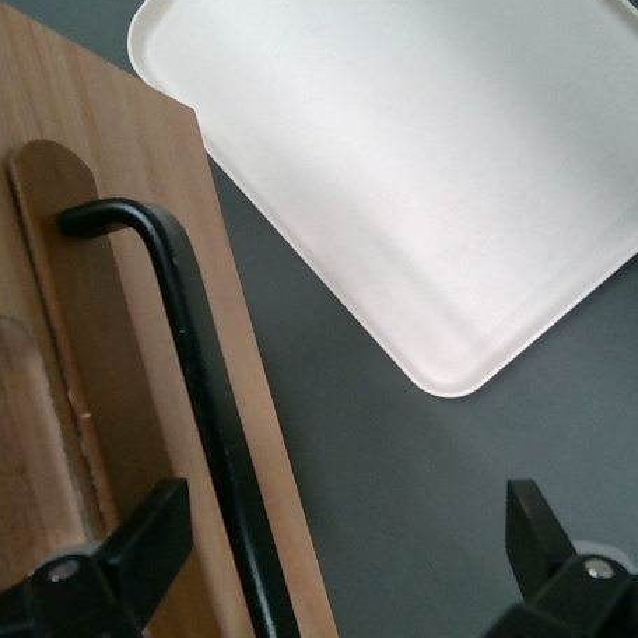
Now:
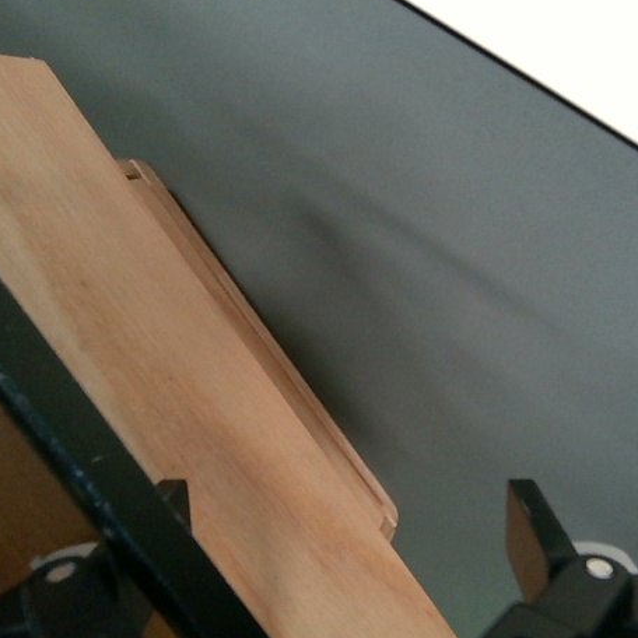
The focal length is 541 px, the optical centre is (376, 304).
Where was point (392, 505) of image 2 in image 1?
hidden
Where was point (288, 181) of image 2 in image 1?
hidden
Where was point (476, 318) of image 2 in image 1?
hidden
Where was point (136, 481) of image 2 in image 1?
on the gripper
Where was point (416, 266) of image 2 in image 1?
hidden
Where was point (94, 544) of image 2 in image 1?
on the gripper
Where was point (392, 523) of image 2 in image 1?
hidden
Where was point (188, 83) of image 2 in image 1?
hidden
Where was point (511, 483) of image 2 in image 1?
on the gripper
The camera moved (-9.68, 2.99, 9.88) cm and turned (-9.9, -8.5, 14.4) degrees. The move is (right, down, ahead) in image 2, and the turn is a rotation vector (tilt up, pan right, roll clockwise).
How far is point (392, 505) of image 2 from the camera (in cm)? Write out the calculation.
Match in image 1: hidden, so can't triangulate
Depth: about 42.2 cm
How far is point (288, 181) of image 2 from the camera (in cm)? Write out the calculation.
Match in image 1: hidden, so can't triangulate
Depth: about 37.1 cm
